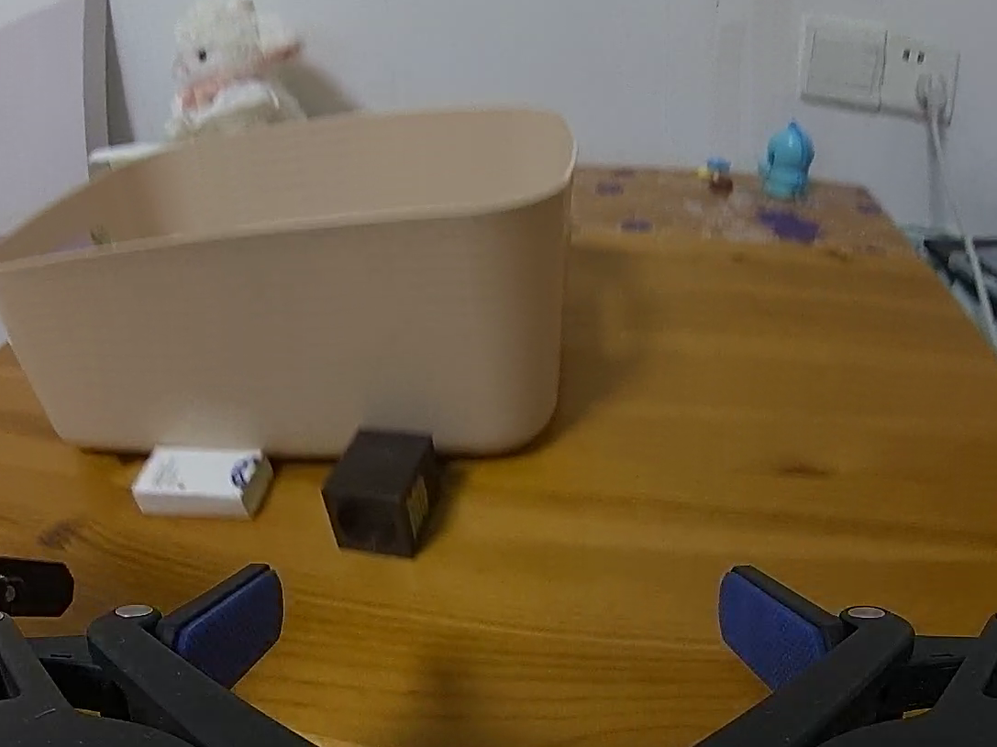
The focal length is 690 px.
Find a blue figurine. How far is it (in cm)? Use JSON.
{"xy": [792, 152], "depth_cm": 55.7}
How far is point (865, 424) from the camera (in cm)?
30.5
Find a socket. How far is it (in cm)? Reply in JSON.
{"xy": [909, 61], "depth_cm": 53.7}
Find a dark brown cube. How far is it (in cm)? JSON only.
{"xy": [379, 491], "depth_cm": 24.3}
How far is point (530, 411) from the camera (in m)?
0.288
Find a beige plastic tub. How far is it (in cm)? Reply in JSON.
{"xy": [282, 289], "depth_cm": 23.9}
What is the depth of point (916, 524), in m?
0.248
